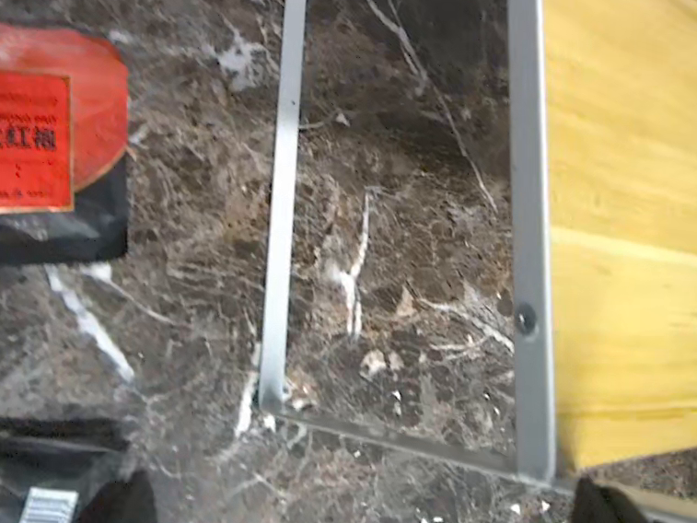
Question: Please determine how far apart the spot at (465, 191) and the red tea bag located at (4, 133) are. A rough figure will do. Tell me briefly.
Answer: 25 cm

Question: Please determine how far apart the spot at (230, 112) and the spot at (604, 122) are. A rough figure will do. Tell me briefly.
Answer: 17 cm

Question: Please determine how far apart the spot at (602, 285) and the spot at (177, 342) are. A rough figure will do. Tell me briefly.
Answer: 18 cm

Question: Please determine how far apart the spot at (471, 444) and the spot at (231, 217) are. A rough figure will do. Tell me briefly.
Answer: 19 cm

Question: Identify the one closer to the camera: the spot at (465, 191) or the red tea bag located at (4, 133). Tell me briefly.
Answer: The red tea bag located at (4, 133).

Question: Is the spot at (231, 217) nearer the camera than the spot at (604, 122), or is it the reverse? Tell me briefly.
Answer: The nearer one is the spot at (604, 122).

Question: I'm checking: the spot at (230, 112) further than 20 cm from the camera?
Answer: yes

